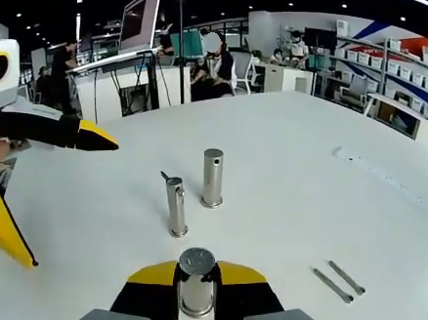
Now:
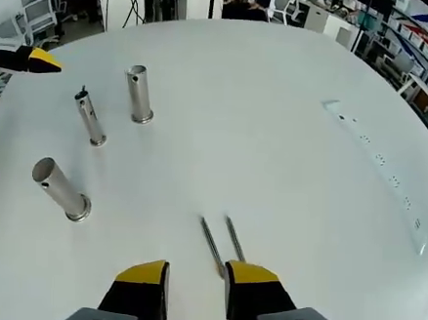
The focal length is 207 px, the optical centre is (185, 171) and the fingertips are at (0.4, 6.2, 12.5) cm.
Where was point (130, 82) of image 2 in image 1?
[208, 165]
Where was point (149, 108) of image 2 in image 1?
[219, 193]
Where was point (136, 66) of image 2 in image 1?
[210, 150]
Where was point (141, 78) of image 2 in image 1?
[220, 161]
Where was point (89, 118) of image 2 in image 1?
[178, 207]
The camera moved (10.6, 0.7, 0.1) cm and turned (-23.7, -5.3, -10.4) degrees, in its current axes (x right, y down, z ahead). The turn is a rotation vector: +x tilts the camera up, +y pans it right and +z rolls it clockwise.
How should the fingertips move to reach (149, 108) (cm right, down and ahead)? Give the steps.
In image 1: (219, 193)
Lens distortion: small
Corrected for the turn = (219, 193) rotated by (23.7, 5.3, 10.4) degrees = (244, 113)
Disparity in x = 244 − 149 = 95 px
Pixels from centre = 244 − 185 = 59 px
Depth = (focal length × move right − pixels from centre × move ahead) ÷ disparity = (207 × 10.6 − 59 × 0.1) ÷ 95 = (2194.2 − 5.9) ÷ 95 = 2188.3 ÷ 95 = 23.0 cm
Right of the camera ≈ -4.1 cm
Down from the camera ≈ -7.2 cm
Offset = (right, down, depth) − fingertips = (-4.1, -7.2, 23.0) − (0.4, 6.2, 12.5) = (-4.5, -13.4, 10.5) cm
Between the fingers? no
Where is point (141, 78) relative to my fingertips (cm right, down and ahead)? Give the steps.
In image 1: (220, 161)
Lens distortion: large, but it has little effect on this depth
Corrected for the turn = (220, 161) rotated by (23.7, 5.3, 10.4) degrees = (255, 77)
Disparity in x = 255 − 141 = 114 px
Pixels from centre = 255 − 185 = 70 px
Depth = (focal length × move right − pixels from centre × move ahead) ÷ disparity = (207 × 10.6 − 70 × 0.1) ÷ 114 = (2194.2 − 7) ÷ 114 = 2187.2 ÷ 114 = 19.2 cm
Right of the camera ≈ -4.5 cm
Down from the camera ≈ -9.4 cm
Offset = (right, down, depth) − fingertips = (-4.5, -9.4, 19.2) − (0.4, 6.2, 12.5) = (-4.9, -15.6, 6.7) cm
Between the fingers? no
